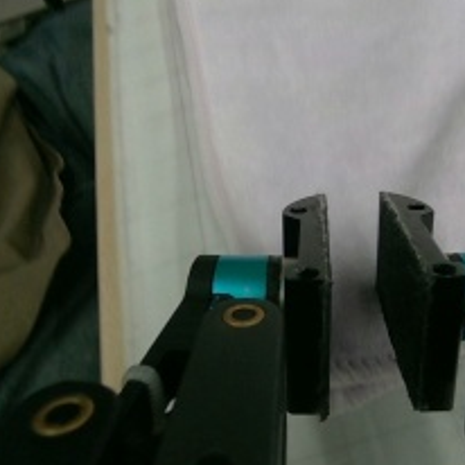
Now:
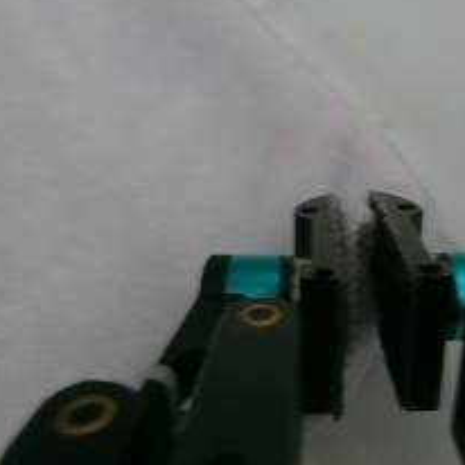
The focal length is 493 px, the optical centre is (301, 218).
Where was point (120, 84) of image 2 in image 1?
out of view
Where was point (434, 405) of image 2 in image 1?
on the gripper
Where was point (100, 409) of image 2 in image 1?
on the gripper
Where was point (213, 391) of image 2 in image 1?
on the gripper
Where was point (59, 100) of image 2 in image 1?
out of view
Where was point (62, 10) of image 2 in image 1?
out of view
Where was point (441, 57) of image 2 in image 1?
out of view
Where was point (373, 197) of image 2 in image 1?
moved
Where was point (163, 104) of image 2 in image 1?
out of view
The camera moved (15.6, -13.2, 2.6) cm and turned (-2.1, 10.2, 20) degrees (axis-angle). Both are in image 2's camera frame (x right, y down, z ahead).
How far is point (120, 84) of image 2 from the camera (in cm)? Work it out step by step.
Same point in image 1: out of view, so can't triangulate
Depth: about 15.3 cm
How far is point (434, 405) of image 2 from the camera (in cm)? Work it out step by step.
Same point in image 1: it moves with the camera, so can't triangulate
Depth: about 8.7 cm
